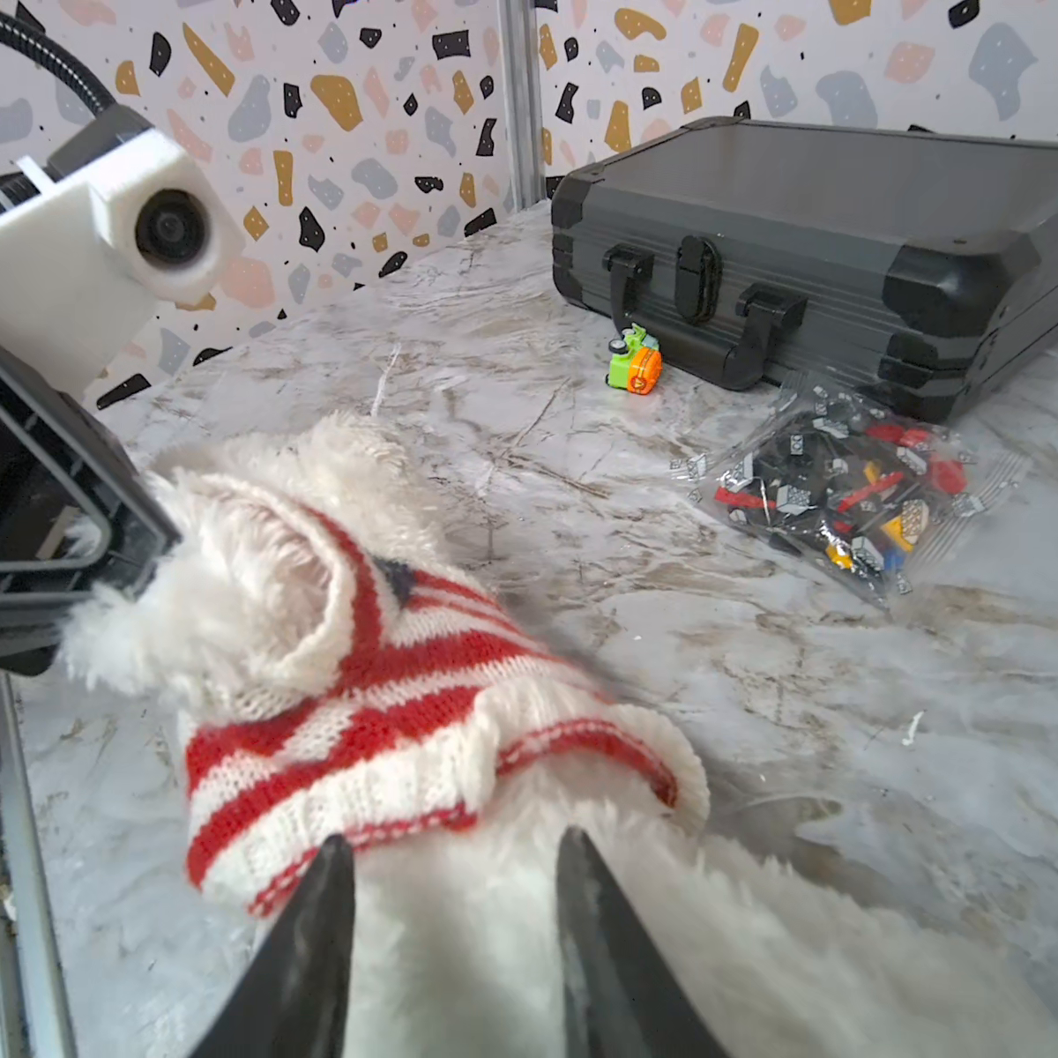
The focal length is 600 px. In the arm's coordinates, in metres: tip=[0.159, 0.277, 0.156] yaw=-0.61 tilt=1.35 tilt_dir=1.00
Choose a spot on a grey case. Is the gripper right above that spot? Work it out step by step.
Grey case: pixel (889, 258)
Spot straight below the gripper: below the image
Gap right in the image ≈ 0.232 m
Gap up in the image ≈ 0.288 m
Image right, in the arm's axes = (cos(yaw), sin(yaw)) = (cos(-0.61), sin(-0.61)) = (0.820, -0.573)
Image up, in the arm's axes = (-sin(yaw), cos(yaw)) = (0.573, 0.820)
Move = gap right × image right + gap up × image up = 0.232 × (0.820, -0.573) + 0.288 × (0.573, 0.820) = (0.355, 0.103) m
Target = tip + move = (0.159, 0.277) + (0.355, 0.103) = (0.514, 0.380) m
Distance to move = √(0.355² + 0.103²) = 0.370 m
Lined up (within 0.02 m)? 0.370 ≥ 0.02, so no
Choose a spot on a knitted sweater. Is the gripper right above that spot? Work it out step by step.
Knitted sweater: pixel (425, 743)
Spot straight below the gripper: below the image
Gap right in the image ≈ -0.007 m
Gap up in the image ≈ 0.026 m
Image right, in the arm's axes = (cos(yaw), sin(yaw)) = (cos(-0.61), sin(-0.61)) = (0.820, -0.573)
Image up, in the arm's axes = (-sin(yaw), cos(yaw)) = (0.573, 0.820)
Move = gap right × image right + gap up × image up = -0.007 × (0.820, -0.573) + 0.026 × (0.573, 0.820) = (0.009, 0.025) m
Target = tip + move = (0.159, 0.277) + (0.009, 0.025) = (0.168, 0.302) m
Distance to move = √(0.009² + 0.025²) = 0.027 m
Lined up (within 0.02 m)? 0.027 ≥ 0.02, so no
